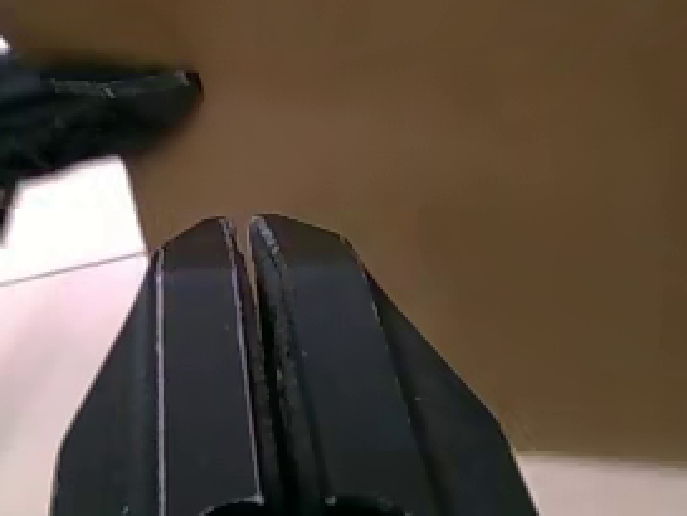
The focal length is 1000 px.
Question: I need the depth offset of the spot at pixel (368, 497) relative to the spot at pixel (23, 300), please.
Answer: Around -45.5 centimetres

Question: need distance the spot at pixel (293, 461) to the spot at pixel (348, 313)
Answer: Around 1.4 centimetres

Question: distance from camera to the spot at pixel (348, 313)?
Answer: Around 7.8 centimetres

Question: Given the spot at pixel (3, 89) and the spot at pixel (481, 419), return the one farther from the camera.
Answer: The spot at pixel (3, 89)

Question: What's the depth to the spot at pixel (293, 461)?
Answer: Around 6.8 centimetres

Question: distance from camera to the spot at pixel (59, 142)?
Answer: Around 22.4 centimetres

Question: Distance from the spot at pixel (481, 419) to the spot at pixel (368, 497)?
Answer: Around 1.2 centimetres

